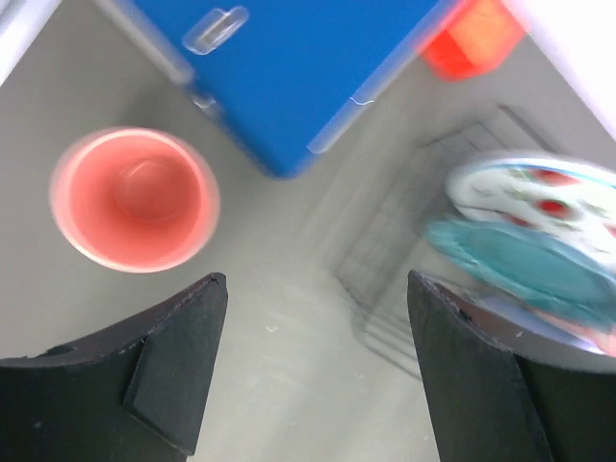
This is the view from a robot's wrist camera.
For alignment with the dish rack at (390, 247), is a rightward move of the end effector required?
=> yes
Is the cup right of the gripper or left of it? Tell me briefly.
=> Hmm, left.
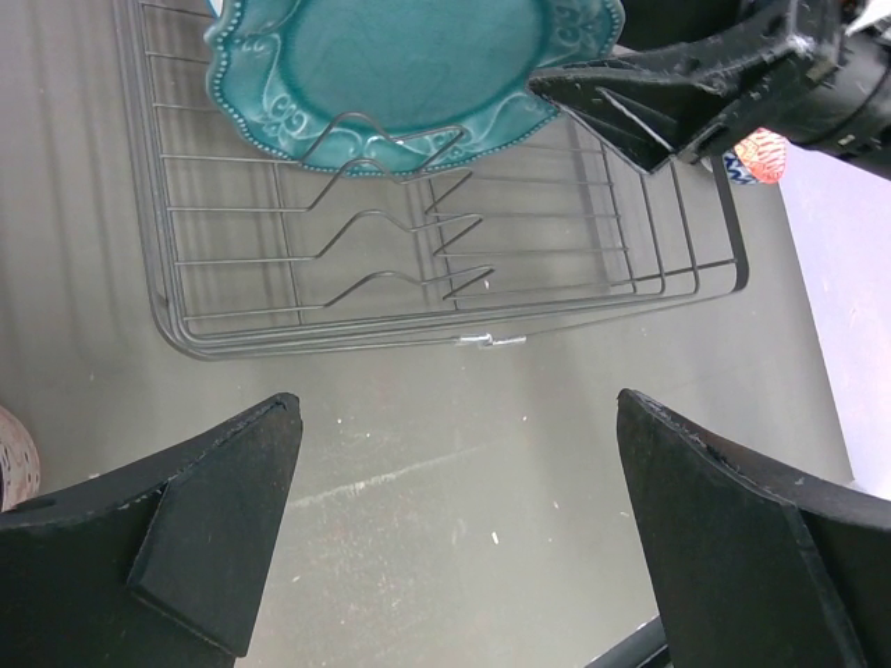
For alignment with the teal scalloped plate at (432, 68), is a rightward move of the end effector required?
=> no
Is the dish rack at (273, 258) right of the gripper or left of it? Tell me briefly.
=> Hmm, left.
